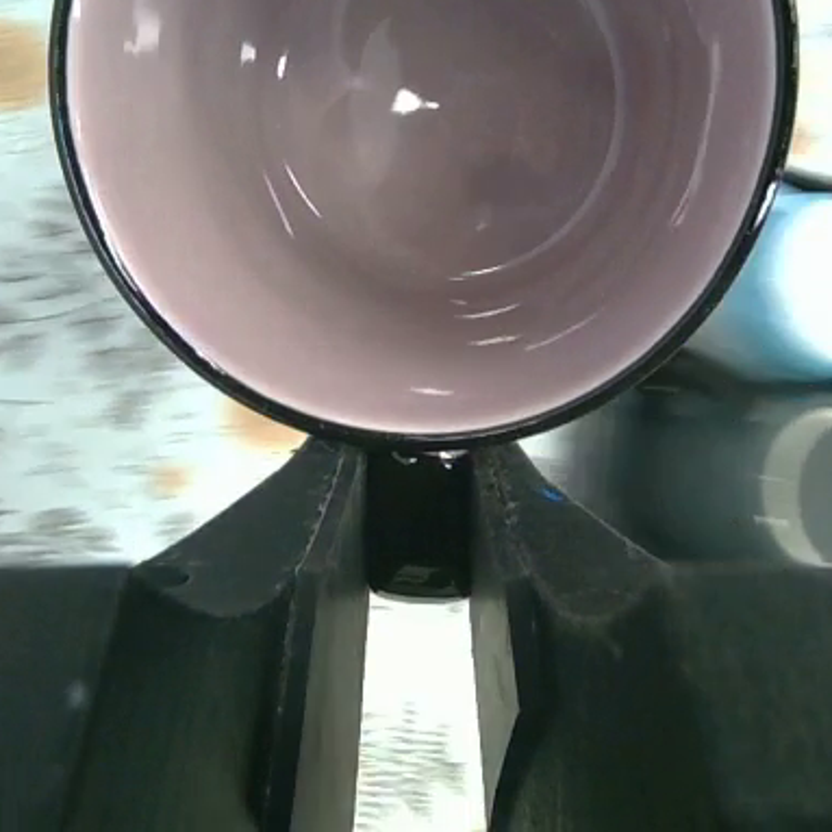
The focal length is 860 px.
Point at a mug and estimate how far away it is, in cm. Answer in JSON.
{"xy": [426, 94], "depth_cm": 14.3}
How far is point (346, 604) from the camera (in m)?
0.08
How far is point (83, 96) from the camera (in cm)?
10.3
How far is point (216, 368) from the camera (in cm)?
10.3
